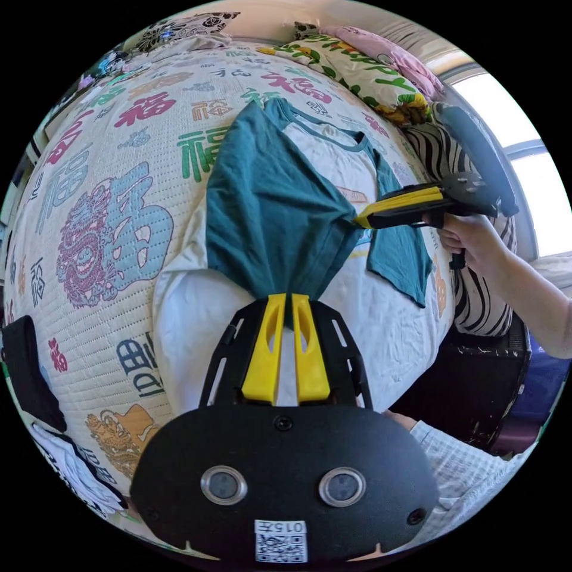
Which is the more faraway one, point column 203, row 257 or point column 273, row 249? Answer in a sentence.
Point column 273, row 249 is more distant.
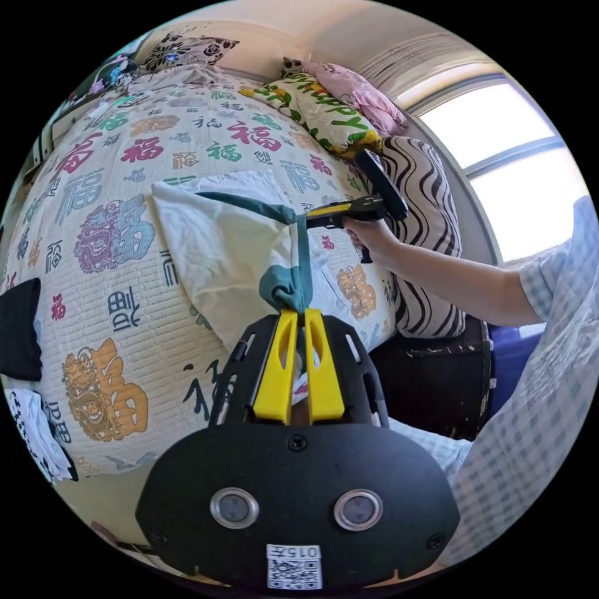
Which is the more faraway one, point column 197, row 369 or point column 427, row 204? Answer in a sentence.
Point column 427, row 204 is more distant.
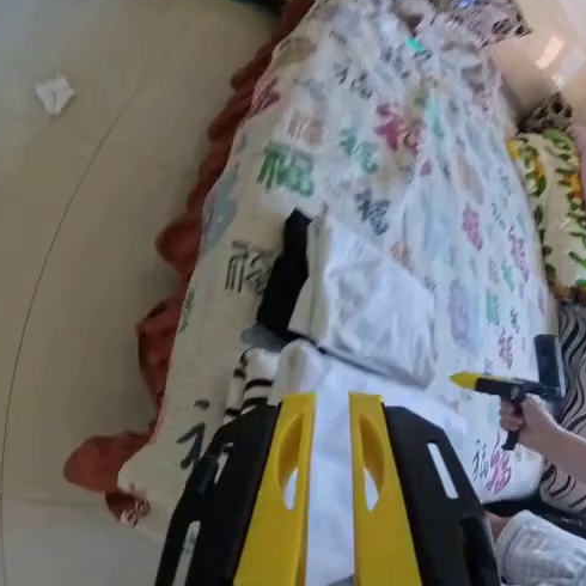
Which is the more faraway one, point column 585, row 148 or point column 581, row 385? Answer in a sentence.
Point column 585, row 148 is more distant.
